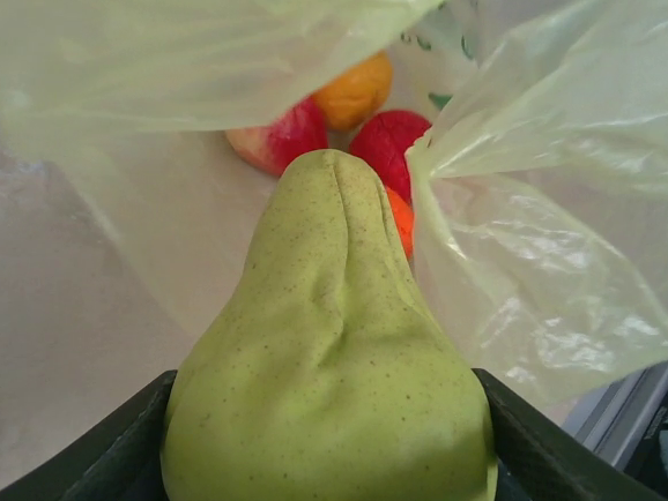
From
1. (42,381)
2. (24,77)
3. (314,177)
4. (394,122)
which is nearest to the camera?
(314,177)

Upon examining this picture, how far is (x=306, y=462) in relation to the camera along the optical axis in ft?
0.22

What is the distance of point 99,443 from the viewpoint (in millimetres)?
65

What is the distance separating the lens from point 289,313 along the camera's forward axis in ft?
0.27

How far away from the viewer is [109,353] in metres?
0.21

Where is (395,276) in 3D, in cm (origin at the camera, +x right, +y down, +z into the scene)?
(1.3, 0.5, 9.3)

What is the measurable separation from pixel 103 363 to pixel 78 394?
0.054 feet

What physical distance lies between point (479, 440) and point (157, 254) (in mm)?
204

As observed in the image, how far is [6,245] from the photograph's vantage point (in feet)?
0.68

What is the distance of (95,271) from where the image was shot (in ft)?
0.72

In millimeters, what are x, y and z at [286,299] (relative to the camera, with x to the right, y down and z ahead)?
(-9, 9, 83)

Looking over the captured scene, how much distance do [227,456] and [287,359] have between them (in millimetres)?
17

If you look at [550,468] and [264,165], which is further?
[264,165]

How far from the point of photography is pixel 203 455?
0.07m

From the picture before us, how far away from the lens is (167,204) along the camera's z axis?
252 mm

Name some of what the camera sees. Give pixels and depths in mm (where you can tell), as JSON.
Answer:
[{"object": "plastic bag", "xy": [554, 252]}, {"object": "green pear", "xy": [328, 367], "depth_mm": 75}, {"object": "red fruit", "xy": [398, 146]}]

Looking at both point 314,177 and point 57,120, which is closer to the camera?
point 314,177

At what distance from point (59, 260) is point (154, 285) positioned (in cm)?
4.6
